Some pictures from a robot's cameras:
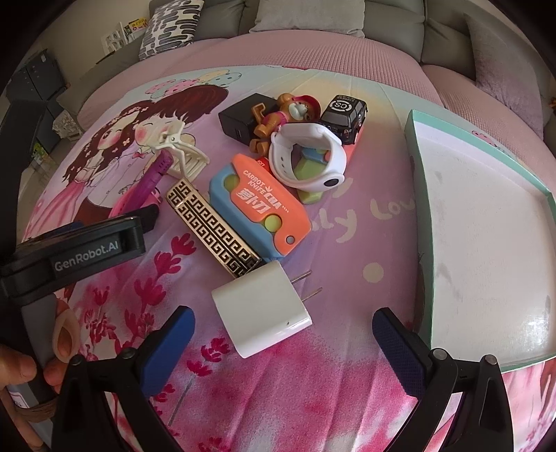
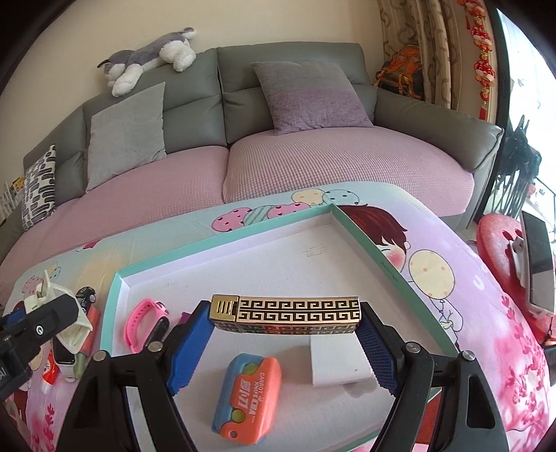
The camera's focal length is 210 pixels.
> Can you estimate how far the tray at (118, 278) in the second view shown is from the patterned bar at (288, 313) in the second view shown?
0.228m
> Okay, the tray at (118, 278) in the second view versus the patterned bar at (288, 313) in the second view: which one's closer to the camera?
the patterned bar
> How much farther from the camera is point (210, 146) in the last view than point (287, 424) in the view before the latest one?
0.666m
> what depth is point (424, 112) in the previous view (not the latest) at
0.201m
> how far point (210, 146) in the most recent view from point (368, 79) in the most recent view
0.900m
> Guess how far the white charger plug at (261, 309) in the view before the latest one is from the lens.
0.104m
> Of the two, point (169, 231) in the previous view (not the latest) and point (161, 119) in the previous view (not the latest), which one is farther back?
point (161, 119) in the previous view (not the latest)
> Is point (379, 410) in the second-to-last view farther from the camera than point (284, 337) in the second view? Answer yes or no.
no
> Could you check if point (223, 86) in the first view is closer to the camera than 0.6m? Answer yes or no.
yes
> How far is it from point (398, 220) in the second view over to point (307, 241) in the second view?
0.131m
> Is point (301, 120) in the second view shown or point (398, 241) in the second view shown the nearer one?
point (398, 241) in the second view shown
